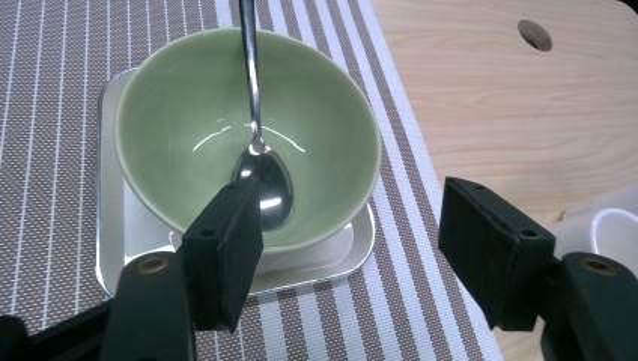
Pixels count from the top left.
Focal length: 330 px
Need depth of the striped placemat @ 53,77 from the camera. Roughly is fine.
About 8 in
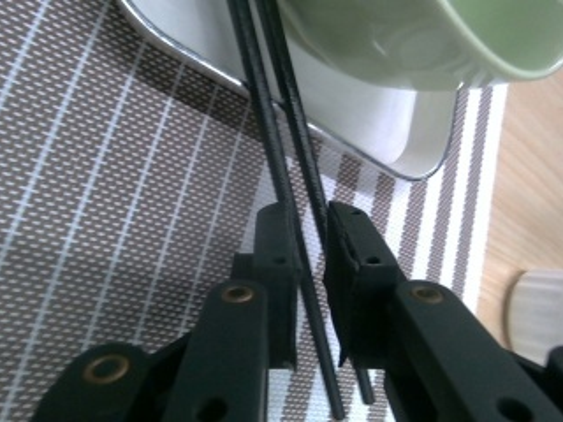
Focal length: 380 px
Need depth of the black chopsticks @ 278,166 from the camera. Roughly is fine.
About 4 in
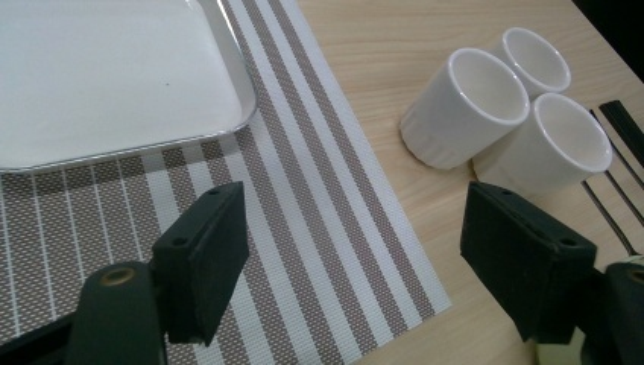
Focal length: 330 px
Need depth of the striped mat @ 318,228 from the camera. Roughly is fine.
About 8 in
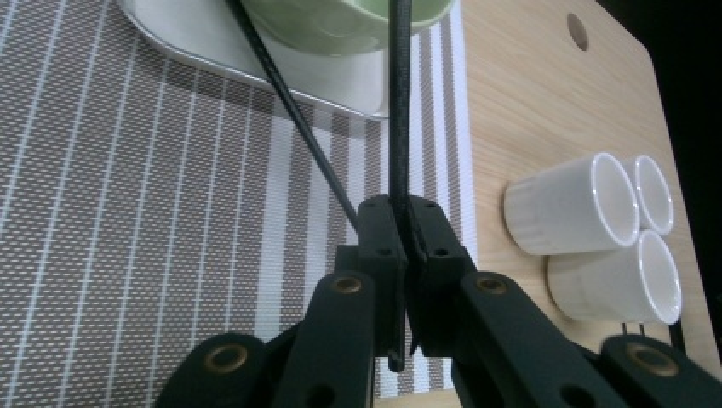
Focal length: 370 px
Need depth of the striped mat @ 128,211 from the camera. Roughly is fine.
About 6 in
